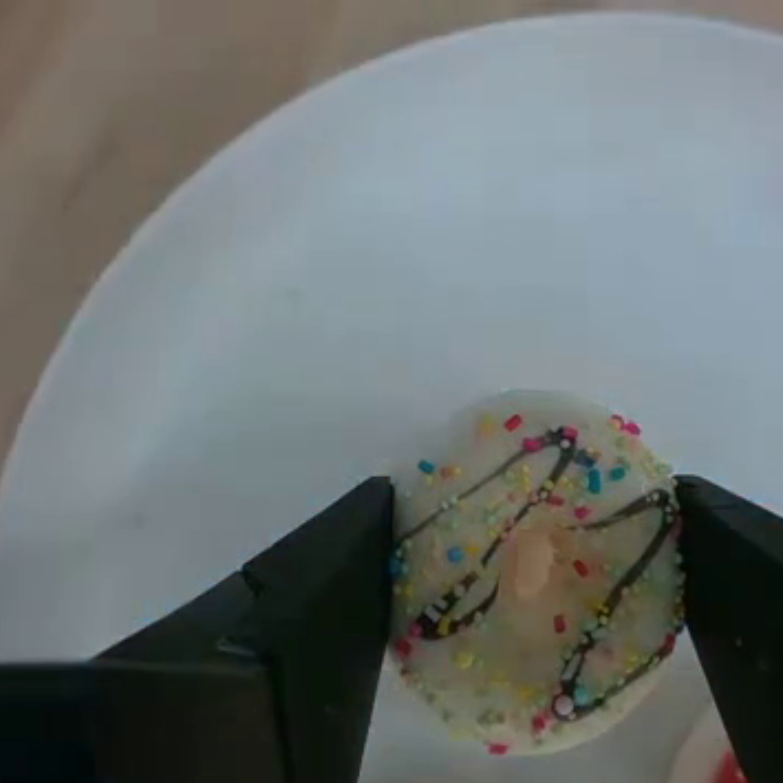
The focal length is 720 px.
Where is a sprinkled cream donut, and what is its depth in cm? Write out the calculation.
Pixel: (534, 563)
Edges: (537, 393), (537, 753)
Size in the image = 753 - 393 = 360 px
Actual size ~ 4.7 cm
Distance = focal length * actual size / size in the image = 720 * 4.7 / 360 = 9.4 cm
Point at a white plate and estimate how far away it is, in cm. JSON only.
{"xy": [638, 210], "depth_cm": 13.4}
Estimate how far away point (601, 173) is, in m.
0.133
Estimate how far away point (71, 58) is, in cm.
13.9
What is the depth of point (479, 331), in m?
0.130
